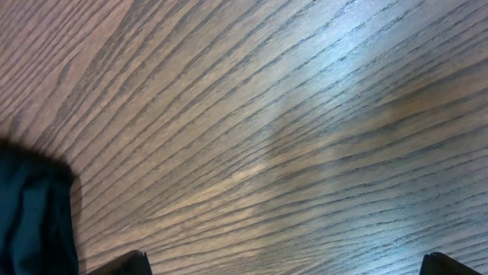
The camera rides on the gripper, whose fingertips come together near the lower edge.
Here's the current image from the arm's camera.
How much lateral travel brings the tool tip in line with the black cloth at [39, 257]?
left by 228 millimeters
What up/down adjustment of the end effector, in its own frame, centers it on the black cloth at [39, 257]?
down by 121 millimeters
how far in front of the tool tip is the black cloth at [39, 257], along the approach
about 132 millimeters
